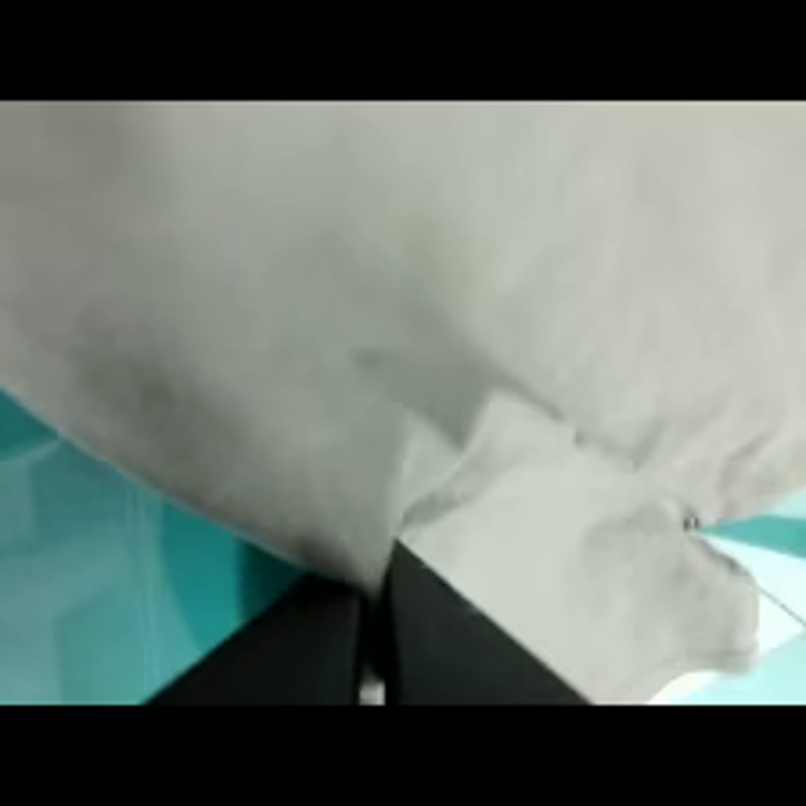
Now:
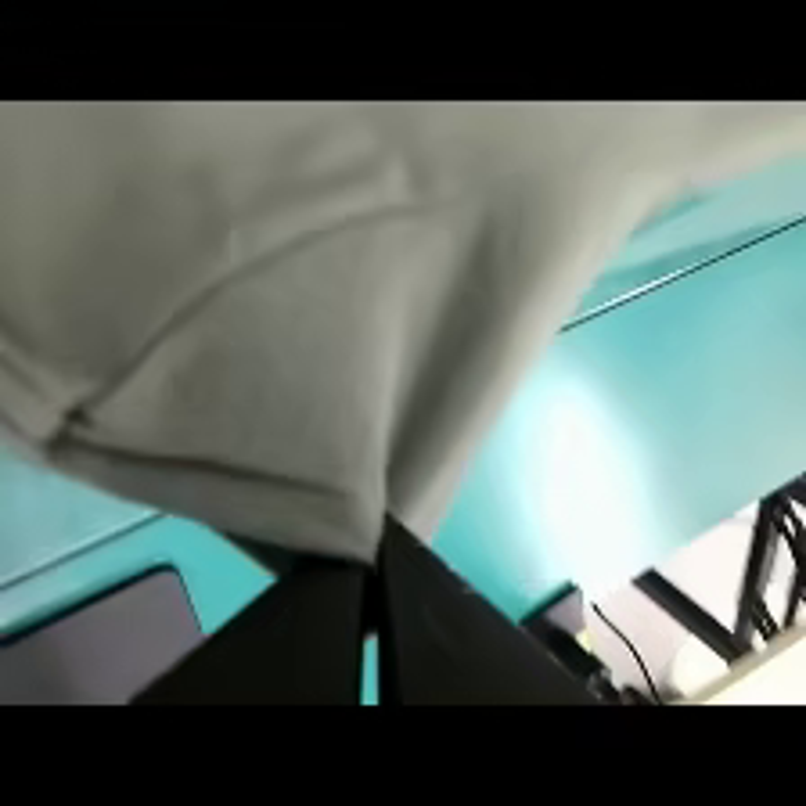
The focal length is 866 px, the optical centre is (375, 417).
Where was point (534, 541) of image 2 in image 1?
out of view
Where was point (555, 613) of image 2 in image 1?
out of view
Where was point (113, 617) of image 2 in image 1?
out of view
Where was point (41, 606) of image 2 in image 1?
out of view
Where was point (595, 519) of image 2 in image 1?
out of view
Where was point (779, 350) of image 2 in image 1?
out of view
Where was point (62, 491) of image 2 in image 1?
out of view
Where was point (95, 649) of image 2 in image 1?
out of view
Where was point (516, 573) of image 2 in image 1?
out of view
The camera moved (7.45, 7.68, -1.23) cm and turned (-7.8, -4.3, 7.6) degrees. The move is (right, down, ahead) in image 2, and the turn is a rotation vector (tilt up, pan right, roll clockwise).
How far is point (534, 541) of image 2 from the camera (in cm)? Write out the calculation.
Same point in image 1: out of view, so can't triangulate
Depth ≈ 43.3 cm
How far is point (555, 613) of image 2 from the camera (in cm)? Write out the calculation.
Same point in image 1: out of view, so can't triangulate
Depth ≈ 45.6 cm
